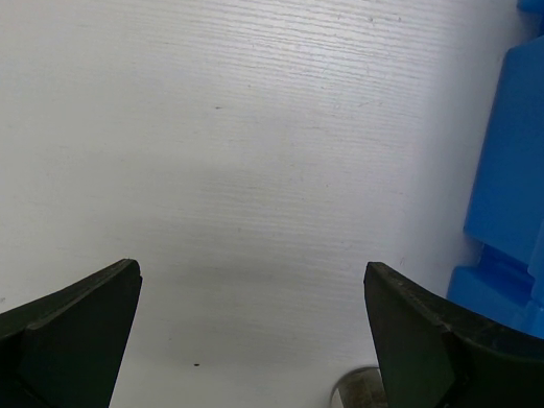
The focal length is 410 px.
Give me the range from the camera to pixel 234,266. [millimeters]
about 302 mm

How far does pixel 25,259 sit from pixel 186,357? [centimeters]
about 14.2 cm

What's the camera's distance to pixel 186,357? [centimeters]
about 31.3 cm

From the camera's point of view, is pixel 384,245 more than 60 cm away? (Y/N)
N

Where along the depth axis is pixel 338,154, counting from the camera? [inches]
about 11.4 in

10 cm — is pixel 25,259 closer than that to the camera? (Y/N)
N

